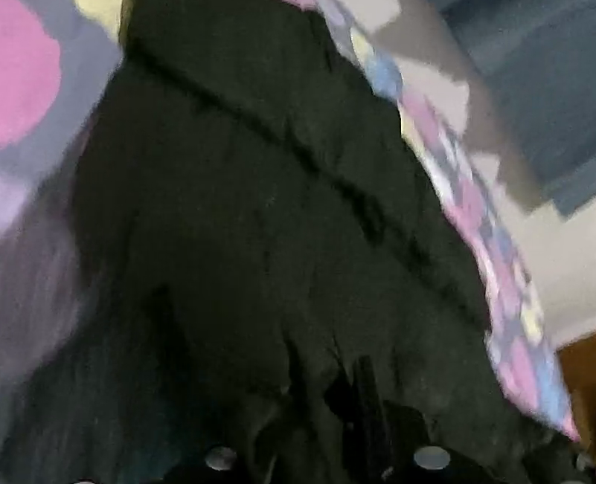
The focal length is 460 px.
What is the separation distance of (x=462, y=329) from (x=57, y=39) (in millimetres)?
441

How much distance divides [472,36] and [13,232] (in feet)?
2.902

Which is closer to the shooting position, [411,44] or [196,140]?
[196,140]

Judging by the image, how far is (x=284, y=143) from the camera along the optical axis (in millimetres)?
308

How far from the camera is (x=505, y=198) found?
1351 mm

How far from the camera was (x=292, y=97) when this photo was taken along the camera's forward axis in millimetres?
339

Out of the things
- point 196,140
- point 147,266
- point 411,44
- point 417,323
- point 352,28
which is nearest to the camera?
point 147,266

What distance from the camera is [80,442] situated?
13.0 cm

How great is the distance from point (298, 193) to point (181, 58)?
0.112 metres

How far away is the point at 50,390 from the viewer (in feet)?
0.432

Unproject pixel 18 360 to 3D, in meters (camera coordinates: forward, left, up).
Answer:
(0.126, 0.092, -0.038)

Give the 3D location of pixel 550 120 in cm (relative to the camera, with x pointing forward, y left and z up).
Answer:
(98.5, -61.8, 30.7)

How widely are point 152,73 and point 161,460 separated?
0.201 meters

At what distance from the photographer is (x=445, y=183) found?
29.96 inches

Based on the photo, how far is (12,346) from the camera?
0.127 metres

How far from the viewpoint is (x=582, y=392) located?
1.895m

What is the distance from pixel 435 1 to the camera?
80.2 cm

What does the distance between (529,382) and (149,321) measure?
74.6 centimetres

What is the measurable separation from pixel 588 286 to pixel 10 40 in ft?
7.377

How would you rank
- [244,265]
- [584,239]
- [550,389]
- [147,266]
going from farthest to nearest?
[584,239]
[550,389]
[244,265]
[147,266]

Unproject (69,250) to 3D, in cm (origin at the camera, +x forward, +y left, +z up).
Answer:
(16.1, 8.8, -0.3)

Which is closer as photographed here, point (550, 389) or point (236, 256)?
point (236, 256)

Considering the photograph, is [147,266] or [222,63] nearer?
[147,266]
